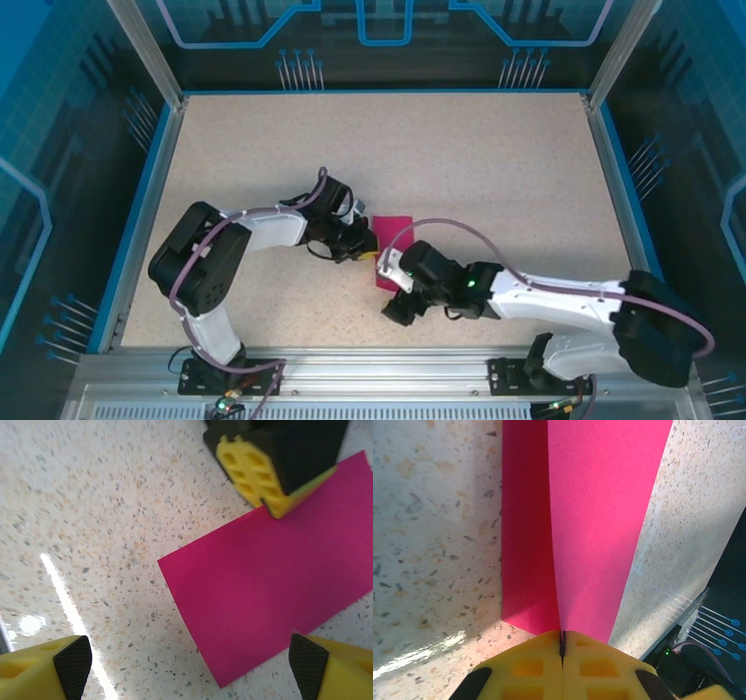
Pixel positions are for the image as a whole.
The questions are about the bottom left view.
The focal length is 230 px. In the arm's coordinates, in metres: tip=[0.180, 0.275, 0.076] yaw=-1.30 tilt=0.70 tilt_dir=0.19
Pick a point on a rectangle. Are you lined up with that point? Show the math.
Rectangle: at (274, 601)
Where the gripper would land if it went straight down: (183, 635)
Gap right in the image: about 0.065 m
Gap up in the image: about 0.022 m
Image right, in the arm's axes = (cos(yaw), sin(yaw)) = (cos(-1.30), sin(-1.30)) = (0.267, -0.964)
Image up, in the arm's axes = (-sin(yaw), cos(yaw)) = (0.964, 0.267)
Move = gap right * image right + gap up * image up = 0.065 * (0.267, -0.964) + 0.022 * (0.964, 0.267) = (0.039, -0.057) m
Goal = tip + move = (0.180, 0.275) + (0.039, -0.057) = (0.219, 0.218) m
Distance to move = sqrt(0.039^2 + (-0.057)^2) = 0.069 m
Lined up (within 0.02 m)? 0.069 >= 0.02, so no
